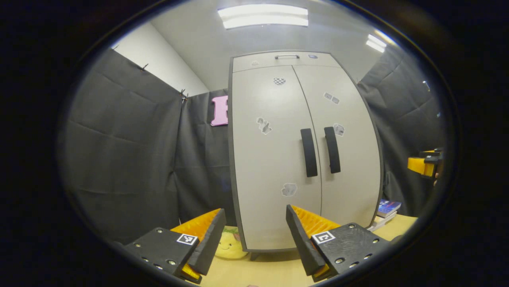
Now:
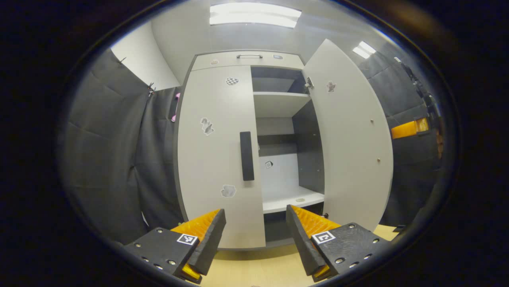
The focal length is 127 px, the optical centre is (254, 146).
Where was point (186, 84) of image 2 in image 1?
[232, 86]
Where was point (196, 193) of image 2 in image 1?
[255, 193]
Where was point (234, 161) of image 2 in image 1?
[295, 159]
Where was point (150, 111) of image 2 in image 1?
[186, 117]
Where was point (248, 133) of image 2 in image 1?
[308, 130]
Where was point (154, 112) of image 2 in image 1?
[190, 117]
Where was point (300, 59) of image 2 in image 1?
[333, 58]
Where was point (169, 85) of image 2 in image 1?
[200, 91]
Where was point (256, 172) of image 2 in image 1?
[319, 168]
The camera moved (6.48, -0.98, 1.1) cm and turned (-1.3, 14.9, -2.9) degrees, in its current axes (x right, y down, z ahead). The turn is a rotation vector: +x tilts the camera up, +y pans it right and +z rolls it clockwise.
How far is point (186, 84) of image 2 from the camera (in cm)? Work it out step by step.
In image 1: (232, 86)
Lens distortion: too large to triangulate
Depth ≈ 32.2 cm
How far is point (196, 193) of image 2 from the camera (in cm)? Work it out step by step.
In image 1: (255, 193)
Lens distortion: too large to triangulate
Depth ≈ 27.7 cm
